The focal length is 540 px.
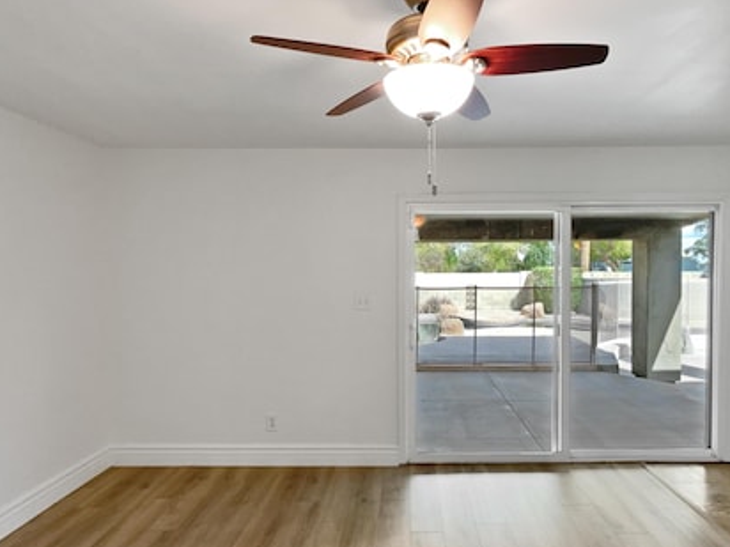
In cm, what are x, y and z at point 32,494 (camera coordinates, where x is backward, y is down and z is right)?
(-326, 130, -193)

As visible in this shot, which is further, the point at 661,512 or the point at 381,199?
the point at 381,199

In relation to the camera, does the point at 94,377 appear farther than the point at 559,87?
Yes

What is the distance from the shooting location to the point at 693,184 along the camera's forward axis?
383 cm

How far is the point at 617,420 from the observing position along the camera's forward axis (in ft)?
13.6

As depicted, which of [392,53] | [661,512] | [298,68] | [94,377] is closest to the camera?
[392,53]

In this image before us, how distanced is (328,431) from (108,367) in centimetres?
167

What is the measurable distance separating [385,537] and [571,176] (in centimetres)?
279

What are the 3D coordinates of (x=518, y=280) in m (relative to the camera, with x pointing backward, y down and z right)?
(-4.08, 0.06, 1.19)

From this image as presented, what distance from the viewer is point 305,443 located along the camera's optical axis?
3.99m

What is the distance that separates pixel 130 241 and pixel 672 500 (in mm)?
4102

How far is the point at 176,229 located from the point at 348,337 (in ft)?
4.89

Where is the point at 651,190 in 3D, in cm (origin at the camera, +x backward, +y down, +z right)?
(-387, -62, 213)

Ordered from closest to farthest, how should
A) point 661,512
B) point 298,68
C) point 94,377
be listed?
point 298,68 < point 661,512 < point 94,377

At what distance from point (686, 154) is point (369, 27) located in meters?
3.00

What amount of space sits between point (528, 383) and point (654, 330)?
3.54 feet

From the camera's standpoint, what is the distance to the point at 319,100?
2856mm

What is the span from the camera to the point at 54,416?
138 inches

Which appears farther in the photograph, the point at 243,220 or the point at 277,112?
the point at 243,220

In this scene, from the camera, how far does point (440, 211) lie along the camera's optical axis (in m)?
4.04

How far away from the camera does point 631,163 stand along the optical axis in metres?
3.87

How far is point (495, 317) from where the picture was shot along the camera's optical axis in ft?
13.6

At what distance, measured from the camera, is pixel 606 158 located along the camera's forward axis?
3889 mm
